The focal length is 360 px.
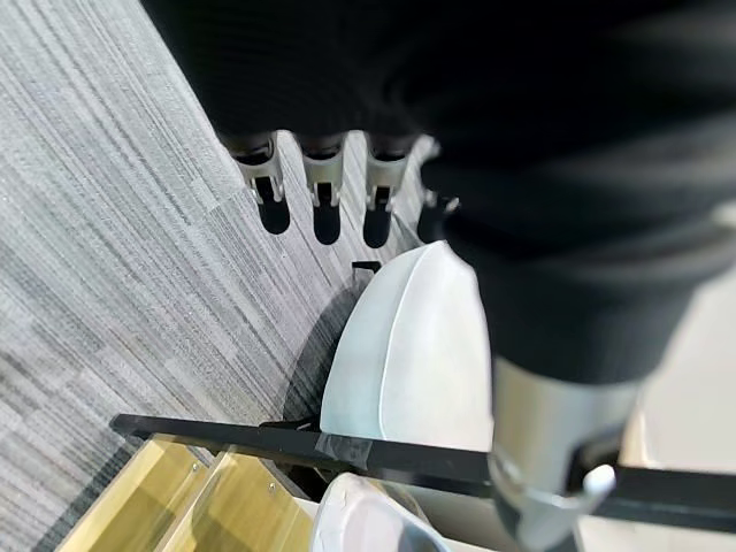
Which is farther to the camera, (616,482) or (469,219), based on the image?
(616,482)

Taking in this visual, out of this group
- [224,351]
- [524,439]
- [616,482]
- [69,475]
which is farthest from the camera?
[224,351]

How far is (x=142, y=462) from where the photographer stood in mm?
530

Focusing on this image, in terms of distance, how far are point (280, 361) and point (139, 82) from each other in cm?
63.4

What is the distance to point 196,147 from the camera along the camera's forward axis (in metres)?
0.75

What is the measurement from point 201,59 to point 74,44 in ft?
2.63

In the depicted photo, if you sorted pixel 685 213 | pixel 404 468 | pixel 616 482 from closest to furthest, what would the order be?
pixel 685 213, pixel 616 482, pixel 404 468

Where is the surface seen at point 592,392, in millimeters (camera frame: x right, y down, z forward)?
(38, 16, 62)

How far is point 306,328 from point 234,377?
0.24 meters

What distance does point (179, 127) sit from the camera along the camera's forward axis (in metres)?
0.72

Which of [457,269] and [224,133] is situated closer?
[224,133]

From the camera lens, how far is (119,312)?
60.5 cm

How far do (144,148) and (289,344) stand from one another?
506mm

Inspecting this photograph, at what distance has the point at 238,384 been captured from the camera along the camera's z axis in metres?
0.78

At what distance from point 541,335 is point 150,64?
0.90 meters

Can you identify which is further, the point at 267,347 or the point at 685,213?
the point at 267,347

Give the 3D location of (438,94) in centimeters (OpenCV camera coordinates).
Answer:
(1.0, -3.1, 5.4)

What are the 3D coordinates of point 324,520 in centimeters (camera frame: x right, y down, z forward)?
(-3.9, 18.0, 29.1)

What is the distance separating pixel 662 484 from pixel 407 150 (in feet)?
0.83

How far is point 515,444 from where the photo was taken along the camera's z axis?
0.248 ft

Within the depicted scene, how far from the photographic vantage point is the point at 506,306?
0.203 ft

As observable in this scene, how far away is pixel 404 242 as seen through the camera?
4.860ft

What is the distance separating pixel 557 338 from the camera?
0.06 metres
